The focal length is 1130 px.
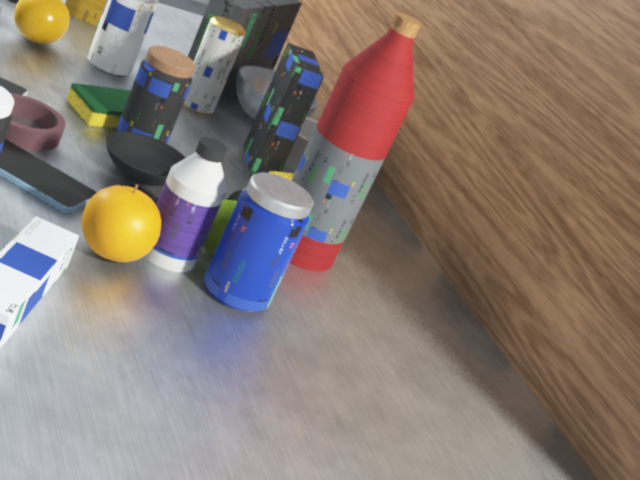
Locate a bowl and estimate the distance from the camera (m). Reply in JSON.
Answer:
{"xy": [142, 157], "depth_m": 1.401}

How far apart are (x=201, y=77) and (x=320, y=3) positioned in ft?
1.397

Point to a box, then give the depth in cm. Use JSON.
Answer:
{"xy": [283, 110], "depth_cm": 147.1}

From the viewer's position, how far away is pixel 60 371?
972mm

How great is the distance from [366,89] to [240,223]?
0.218 m

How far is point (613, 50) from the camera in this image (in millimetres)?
1289

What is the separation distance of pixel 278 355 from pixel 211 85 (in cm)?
58.0

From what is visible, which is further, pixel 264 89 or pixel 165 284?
pixel 264 89

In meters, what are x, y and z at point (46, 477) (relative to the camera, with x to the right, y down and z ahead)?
(-0.206, 0.179, 0.853)

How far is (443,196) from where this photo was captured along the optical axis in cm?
152.8

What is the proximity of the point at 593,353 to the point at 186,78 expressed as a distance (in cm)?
58.8

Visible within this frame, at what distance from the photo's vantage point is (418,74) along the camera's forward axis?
163.6 cm

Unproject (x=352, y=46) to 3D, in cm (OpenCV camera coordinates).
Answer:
(5.2, -31.1, 182.1)

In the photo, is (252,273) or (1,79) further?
(1,79)

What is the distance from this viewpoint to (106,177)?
1327 mm

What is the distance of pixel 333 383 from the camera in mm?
1141

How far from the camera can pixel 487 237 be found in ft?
4.688

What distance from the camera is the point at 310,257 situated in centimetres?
132.9
